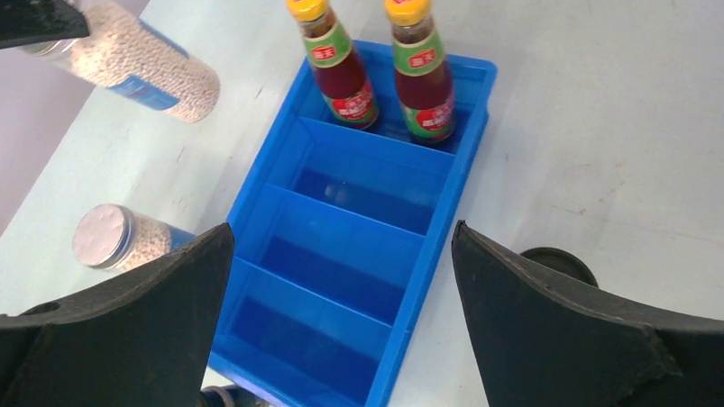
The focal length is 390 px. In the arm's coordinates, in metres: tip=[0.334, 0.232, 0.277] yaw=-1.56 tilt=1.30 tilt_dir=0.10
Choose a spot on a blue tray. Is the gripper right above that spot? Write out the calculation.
Blue tray: at (356, 202)
Where the gripper would land: (410, 295)
Gap right in the image ~ -0.064 m
Gap up in the image ~ 0.115 m
Image right, in the arm's axes = (cos(yaw), sin(yaw)) = (cos(-1.56), sin(-1.56)) = (0.011, -1.000)
Image up, in the arm's axes = (-sin(yaw), cos(yaw)) = (1.000, 0.011)
Move = gap right * image right + gap up * image up = -0.064 * (0.011, -1.000) + 0.115 * (1.000, 0.011) = (0.114, 0.065) m
Goal = tip + move = (0.334, 0.232) + (0.114, 0.065) = (0.448, 0.297) m
Distance to move = sqrt(0.114**2 + 0.065**2) = 0.131 m
Lined up (within 0.02 m)? 0.131 >= 0.02, so no
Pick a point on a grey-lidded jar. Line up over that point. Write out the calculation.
Grey-lidded jar: at (127, 59)
Where the gripper would land: (410, 295)
Gap right in the image ~ -0.166 m
Gap up in the image ~ 0.150 m
Image right, in the arm's axes = (cos(yaw), sin(yaw)) = (cos(-1.56), sin(-1.56)) = (0.011, -1.000)
Image up, in the arm's axes = (-sin(yaw), cos(yaw)) = (1.000, 0.011)
Move = gap right * image right + gap up * image up = -0.166 * (0.011, -1.000) + 0.150 * (1.000, 0.011) = (0.148, 0.168) m
Goal = tip + move = (0.334, 0.232) + (0.148, 0.168) = (0.482, 0.400) m
Distance to move = sqrt(0.148**2 + 0.168**2) = 0.224 m
Lined up before moving (within 0.02 m)? 0.224 >= 0.02, so no
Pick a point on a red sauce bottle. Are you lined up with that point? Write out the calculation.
Red sauce bottle: at (334, 59)
Where the gripper would land: (410, 295)
Gap right in the image ~ -0.045 m
Gap up in the image ~ 0.198 m
Image right, in the arm's axes = (cos(yaw), sin(yaw)) = (cos(-1.56), sin(-1.56)) = (0.011, -1.000)
Image up, in the arm's axes = (-sin(yaw), cos(yaw)) = (1.000, 0.011)
Move = gap right * image right + gap up * image up = -0.045 * (0.011, -1.000) + 0.198 * (1.000, 0.011) = (0.198, 0.047) m
Goal = tip + move = (0.334, 0.232) + (0.198, 0.047) = (0.532, 0.279) m
Distance to move = sqrt(0.198**2 + 0.047**2) = 0.204 m
Lined up (within 0.02 m)? 0.204 >= 0.02, so no
